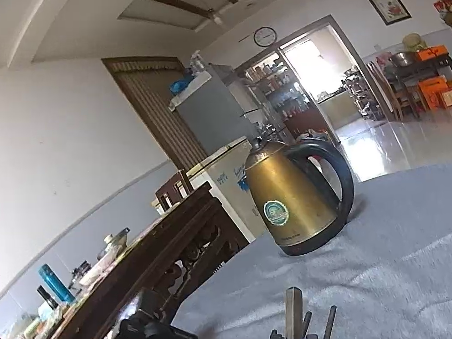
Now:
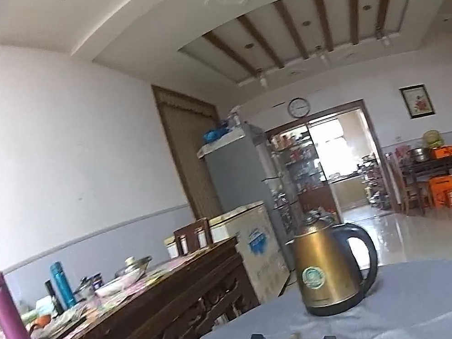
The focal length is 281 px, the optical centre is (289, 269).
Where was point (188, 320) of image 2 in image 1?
[166, 286]
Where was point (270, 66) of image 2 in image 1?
[223, 4]
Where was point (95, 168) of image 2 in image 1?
[62, 159]
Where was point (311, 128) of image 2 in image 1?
[283, 53]
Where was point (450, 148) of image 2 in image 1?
[434, 49]
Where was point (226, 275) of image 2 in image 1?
[203, 227]
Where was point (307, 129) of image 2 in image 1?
[279, 55]
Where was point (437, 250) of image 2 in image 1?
[439, 154]
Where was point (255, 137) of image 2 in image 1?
[226, 76]
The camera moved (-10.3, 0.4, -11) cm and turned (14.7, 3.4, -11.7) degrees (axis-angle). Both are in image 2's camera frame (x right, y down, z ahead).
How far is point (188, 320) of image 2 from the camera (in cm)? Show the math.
Match in image 1: (166, 286)
Lens distortion: too large to triangulate
Depth ≈ 77.8 cm
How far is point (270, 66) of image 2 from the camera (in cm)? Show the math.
Match in image 1: (223, 4)
Lens distortion: too large to triangulate
Depth ≈ 324.1 cm
